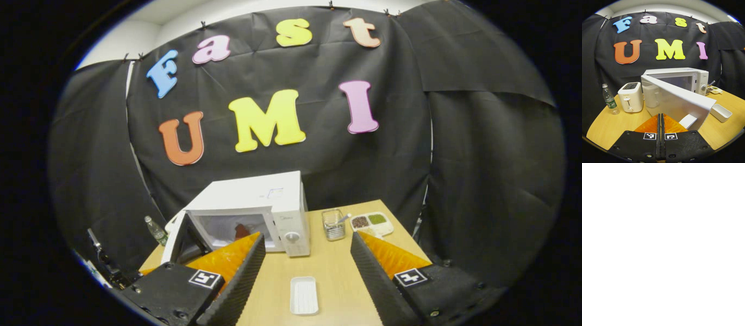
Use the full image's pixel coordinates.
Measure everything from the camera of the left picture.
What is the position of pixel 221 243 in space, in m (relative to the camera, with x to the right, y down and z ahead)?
(-0.289, 0.365, 0.597)

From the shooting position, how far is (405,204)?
0.911 m

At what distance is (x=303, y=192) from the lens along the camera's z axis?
674 millimetres

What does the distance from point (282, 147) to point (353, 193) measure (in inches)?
19.20

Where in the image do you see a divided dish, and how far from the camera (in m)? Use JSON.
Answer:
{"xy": [371, 221], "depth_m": 0.625}

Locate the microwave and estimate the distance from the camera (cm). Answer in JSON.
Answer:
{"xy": [273, 196], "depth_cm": 55.7}

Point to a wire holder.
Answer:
[334,223]

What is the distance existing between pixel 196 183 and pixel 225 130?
420 mm

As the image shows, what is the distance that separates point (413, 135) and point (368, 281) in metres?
0.985

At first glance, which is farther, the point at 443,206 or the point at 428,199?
the point at 428,199

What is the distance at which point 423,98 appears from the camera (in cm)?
72.1

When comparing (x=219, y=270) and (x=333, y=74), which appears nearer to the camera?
(x=219, y=270)

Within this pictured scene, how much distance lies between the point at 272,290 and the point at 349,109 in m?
0.937

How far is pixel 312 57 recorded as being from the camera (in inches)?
30.52

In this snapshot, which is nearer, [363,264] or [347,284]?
[363,264]

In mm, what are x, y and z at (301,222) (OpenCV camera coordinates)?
(26, 195, 473)

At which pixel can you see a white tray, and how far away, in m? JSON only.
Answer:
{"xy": [303, 295], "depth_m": 0.352}

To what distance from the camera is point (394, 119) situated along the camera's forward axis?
796mm

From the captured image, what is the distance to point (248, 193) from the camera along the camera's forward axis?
1.989 feet

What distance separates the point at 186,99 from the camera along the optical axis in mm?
817

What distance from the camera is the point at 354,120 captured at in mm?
823
